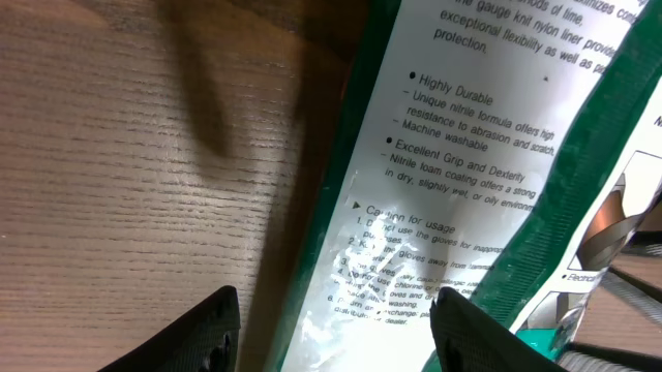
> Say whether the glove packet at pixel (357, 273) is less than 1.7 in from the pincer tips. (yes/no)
yes
